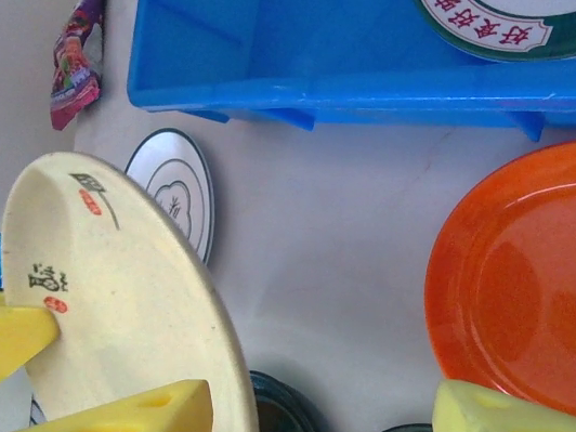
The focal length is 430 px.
Q: Suppose the orange plate @ (547, 293) gets flicked horizontally so it crosses the whole picture before leaving. Does it go right or left?
A: left
Q: To reach the orange plate @ (547, 293) from the image centre, should the gripper move away from or towards the image's right edge?
A: towards
